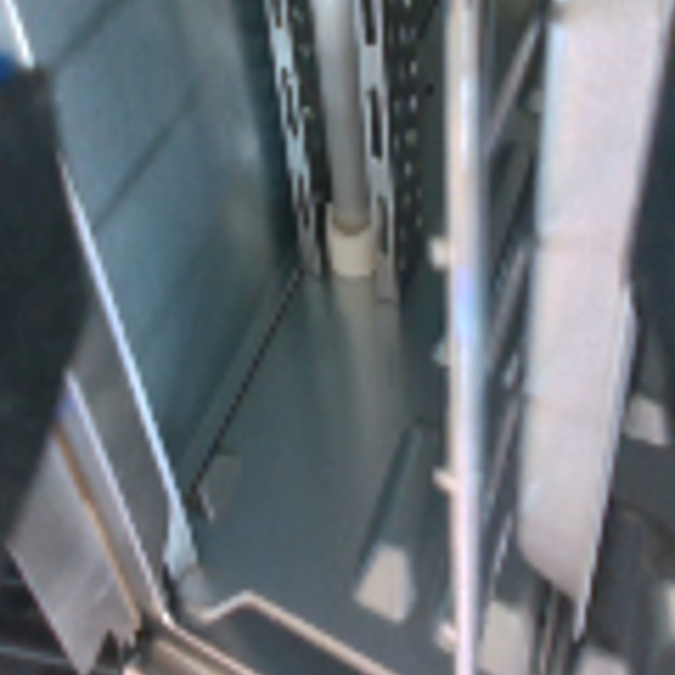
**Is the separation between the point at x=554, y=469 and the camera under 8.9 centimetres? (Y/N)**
N

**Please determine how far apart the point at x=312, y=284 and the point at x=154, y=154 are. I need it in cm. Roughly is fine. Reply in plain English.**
The Euclidean distance from the point at x=312, y=284 to the point at x=154, y=154 measures 6 centimetres.

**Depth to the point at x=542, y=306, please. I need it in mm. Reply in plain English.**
The depth of the point at x=542, y=306 is 102 millimetres.

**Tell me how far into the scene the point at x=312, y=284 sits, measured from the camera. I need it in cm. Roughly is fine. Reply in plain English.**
The point at x=312, y=284 has a depth from the camera of 20 centimetres.

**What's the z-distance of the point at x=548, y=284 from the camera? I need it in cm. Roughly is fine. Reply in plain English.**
Along the camera's viewing axis, the point at x=548, y=284 is 10 centimetres out.

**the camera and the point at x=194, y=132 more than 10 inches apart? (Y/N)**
N

